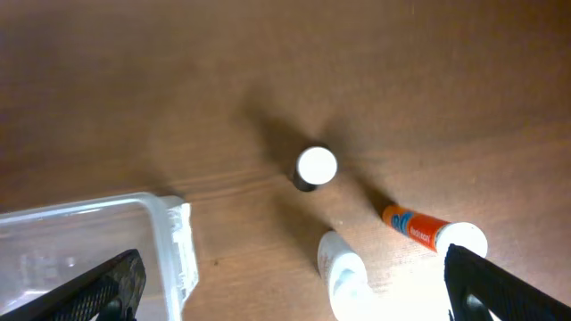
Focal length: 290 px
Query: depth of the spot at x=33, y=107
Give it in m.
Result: 0.349 m.
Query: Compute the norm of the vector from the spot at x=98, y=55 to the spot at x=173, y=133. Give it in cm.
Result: 13.5 cm.
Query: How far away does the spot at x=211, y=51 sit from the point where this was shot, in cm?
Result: 35.0 cm.
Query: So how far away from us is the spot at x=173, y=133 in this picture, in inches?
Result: 13.6 in.
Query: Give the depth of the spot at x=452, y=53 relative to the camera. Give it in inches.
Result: 13.7 in.
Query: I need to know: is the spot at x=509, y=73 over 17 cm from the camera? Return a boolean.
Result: True
